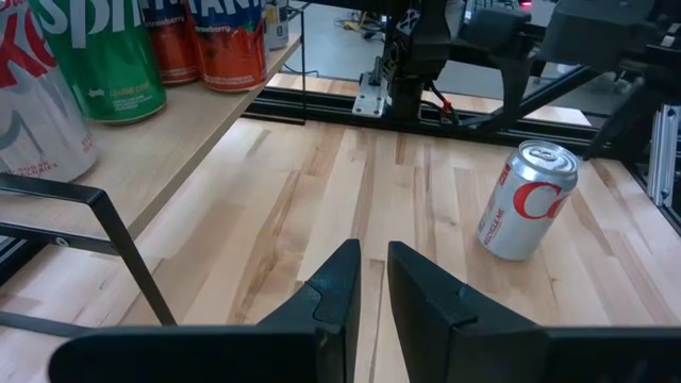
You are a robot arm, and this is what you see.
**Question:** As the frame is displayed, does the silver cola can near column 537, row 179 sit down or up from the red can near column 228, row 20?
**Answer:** down

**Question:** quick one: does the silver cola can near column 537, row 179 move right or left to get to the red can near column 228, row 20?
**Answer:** left

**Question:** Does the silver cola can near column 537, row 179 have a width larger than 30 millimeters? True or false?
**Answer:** true

